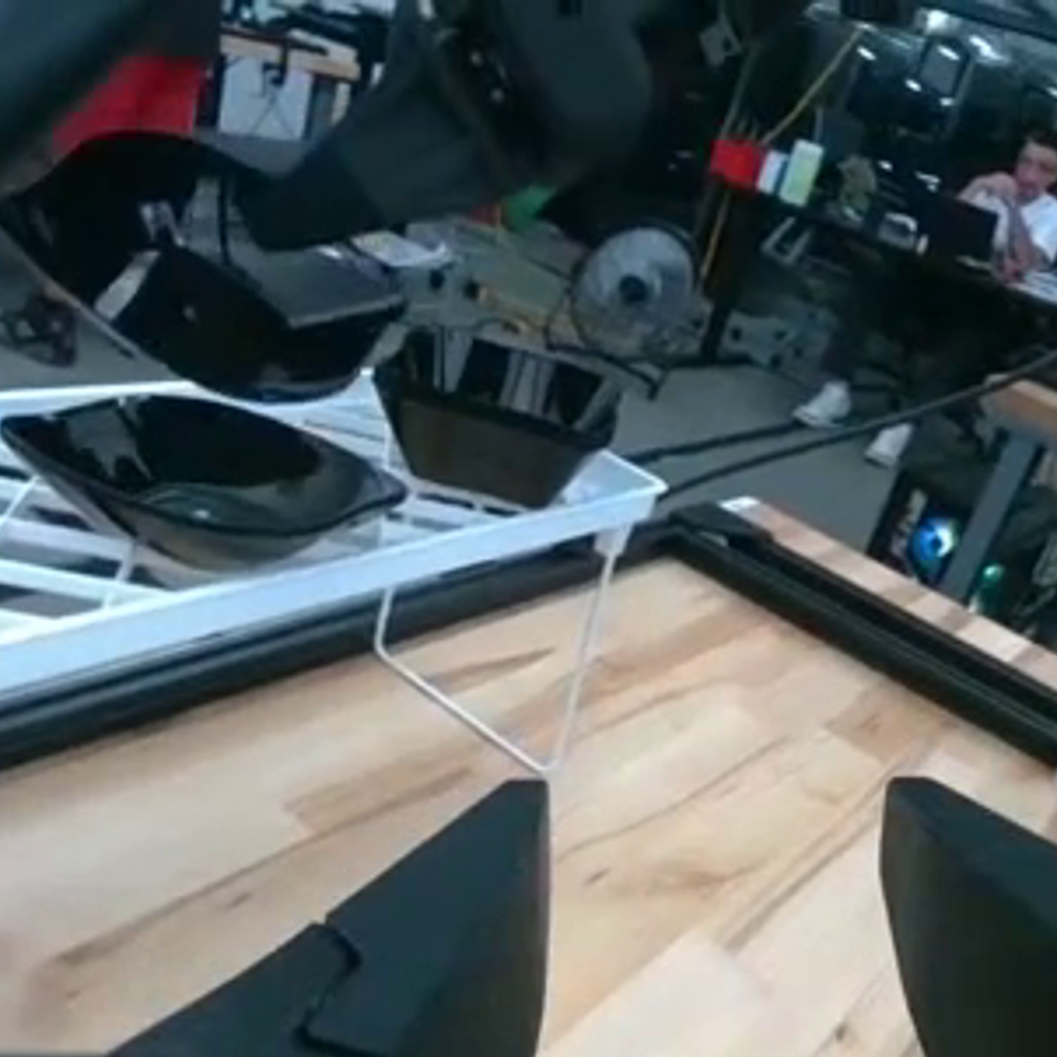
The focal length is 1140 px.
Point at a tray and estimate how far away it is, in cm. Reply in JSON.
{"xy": [211, 474], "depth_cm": 35.5}
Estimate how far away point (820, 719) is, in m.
0.69
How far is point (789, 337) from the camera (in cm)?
499.4
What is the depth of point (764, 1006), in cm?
46.0
